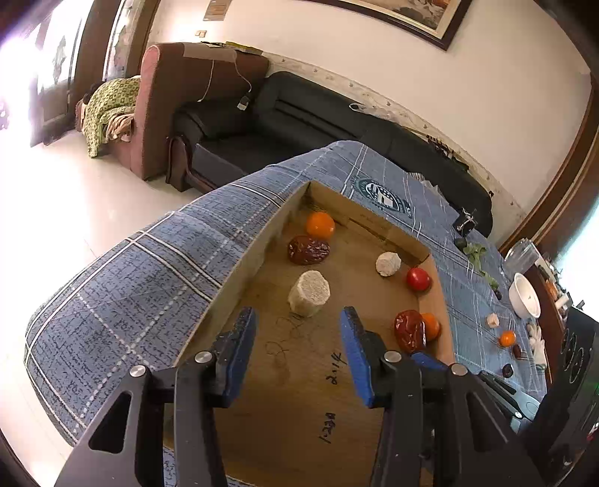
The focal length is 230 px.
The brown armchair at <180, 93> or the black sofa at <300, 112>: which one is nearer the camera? The brown armchair.
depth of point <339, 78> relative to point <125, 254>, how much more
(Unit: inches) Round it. By about 44 inches.
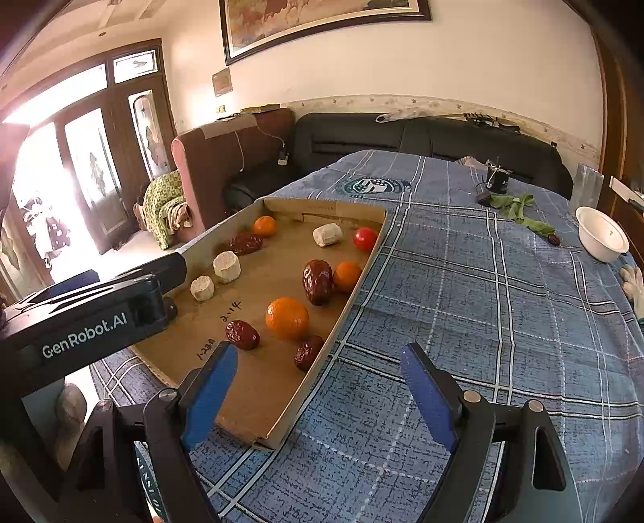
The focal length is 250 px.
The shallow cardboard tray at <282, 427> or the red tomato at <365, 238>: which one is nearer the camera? The shallow cardboard tray.
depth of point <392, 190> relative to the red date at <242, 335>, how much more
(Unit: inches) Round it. By about 10 inches.
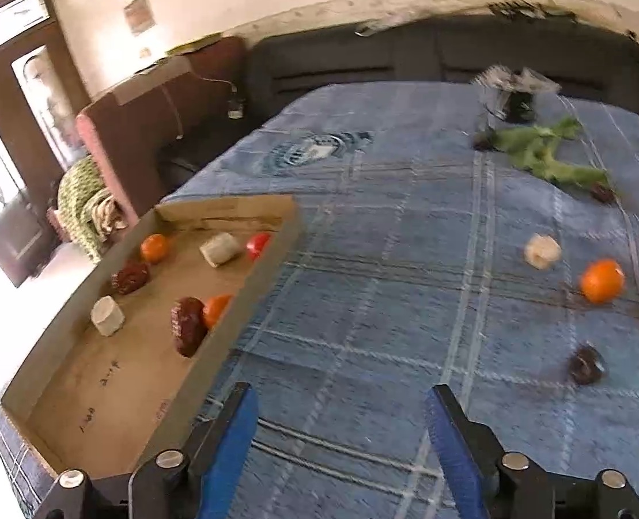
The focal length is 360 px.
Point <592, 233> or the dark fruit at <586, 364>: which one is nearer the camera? The dark fruit at <586, 364>.
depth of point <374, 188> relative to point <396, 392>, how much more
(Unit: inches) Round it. By about 7 inches.
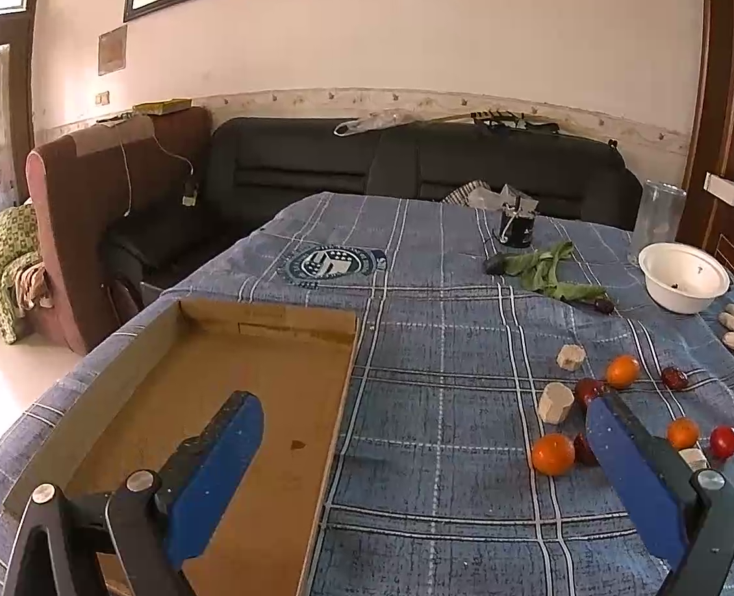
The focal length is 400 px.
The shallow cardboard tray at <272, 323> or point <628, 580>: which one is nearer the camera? Point <628, 580>.
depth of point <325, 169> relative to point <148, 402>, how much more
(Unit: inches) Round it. By about 47 inches.
